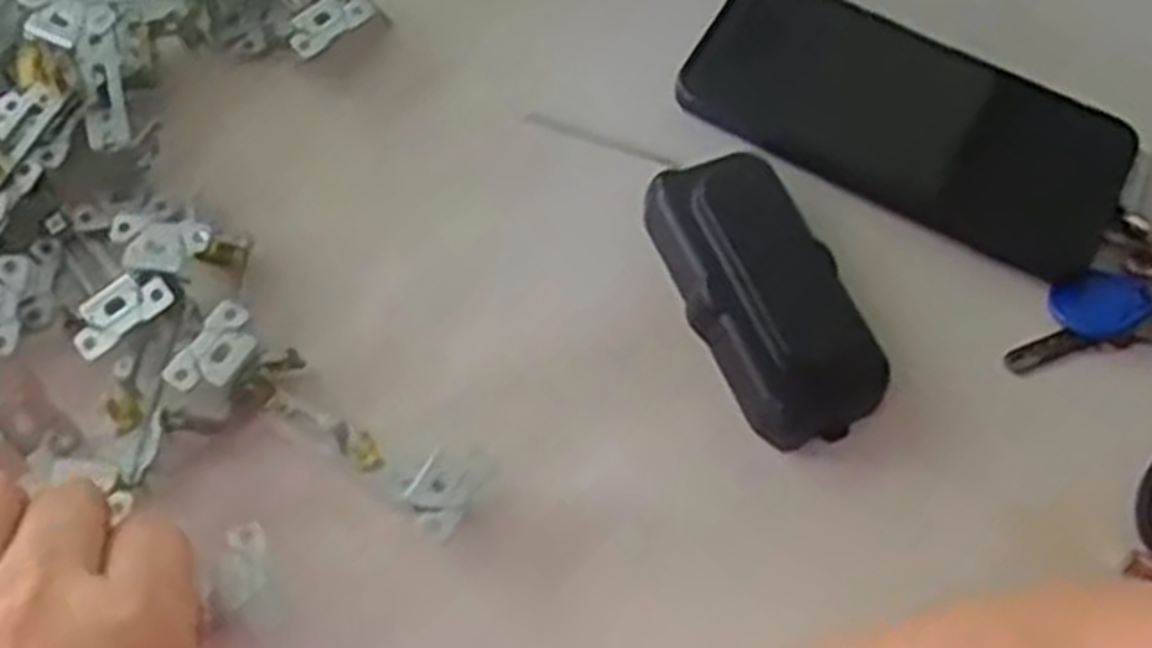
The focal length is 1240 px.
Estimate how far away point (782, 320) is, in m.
0.42
